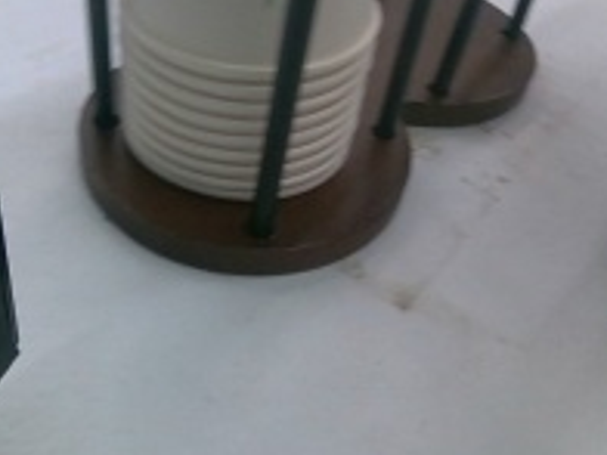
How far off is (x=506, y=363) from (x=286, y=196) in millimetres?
76

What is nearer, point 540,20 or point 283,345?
point 283,345

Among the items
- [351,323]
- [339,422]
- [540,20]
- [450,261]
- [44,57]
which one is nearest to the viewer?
[339,422]

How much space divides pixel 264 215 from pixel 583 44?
21.6 centimetres

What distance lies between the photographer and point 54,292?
17.5 cm

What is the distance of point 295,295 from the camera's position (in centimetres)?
18.6

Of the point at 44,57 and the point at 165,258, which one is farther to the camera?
the point at 44,57

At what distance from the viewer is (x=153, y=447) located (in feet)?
0.492

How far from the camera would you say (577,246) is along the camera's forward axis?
0.219 meters

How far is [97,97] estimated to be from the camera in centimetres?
20.2

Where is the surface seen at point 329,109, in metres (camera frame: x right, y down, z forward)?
(0.007, -0.032, 0.181)

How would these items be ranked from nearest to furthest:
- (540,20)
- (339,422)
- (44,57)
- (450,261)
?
(339,422)
(450,261)
(44,57)
(540,20)

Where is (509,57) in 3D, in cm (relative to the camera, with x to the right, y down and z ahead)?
(8.4, -7.0, 27.8)

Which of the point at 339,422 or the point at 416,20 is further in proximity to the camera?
the point at 416,20

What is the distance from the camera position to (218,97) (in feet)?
0.552

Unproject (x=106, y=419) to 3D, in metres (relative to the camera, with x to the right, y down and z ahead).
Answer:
(-0.045, 0.044, 0.153)

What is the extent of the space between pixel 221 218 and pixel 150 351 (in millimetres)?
42

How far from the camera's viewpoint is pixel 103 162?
0.645 ft

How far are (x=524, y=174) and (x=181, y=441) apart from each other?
15.4 centimetres

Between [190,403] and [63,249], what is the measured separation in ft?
0.198

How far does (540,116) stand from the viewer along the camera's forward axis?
0.887ft

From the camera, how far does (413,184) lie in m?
0.228

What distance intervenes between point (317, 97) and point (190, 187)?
1.79 inches
